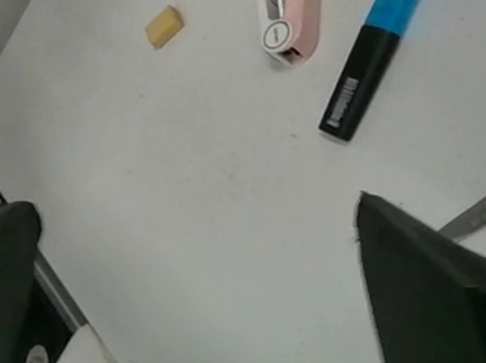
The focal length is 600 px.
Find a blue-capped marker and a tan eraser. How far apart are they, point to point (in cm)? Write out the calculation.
Blue-capped marker: pixel (374, 47), depth ≈ 37.0 cm
Tan eraser: pixel (165, 24), depth ≈ 52.1 cm
Difference in the image plane ≈ 14.8 cm
Depth difference = 52.1 - 37.0 = 15.1 cm
Total distance = sqrt(difference in the image plane^2 + depth difference^2) = sqrt(14.8^2 + 15.1^2) = 21.1 cm
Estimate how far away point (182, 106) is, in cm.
48.9
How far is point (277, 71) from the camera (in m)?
0.43
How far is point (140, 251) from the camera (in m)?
0.47
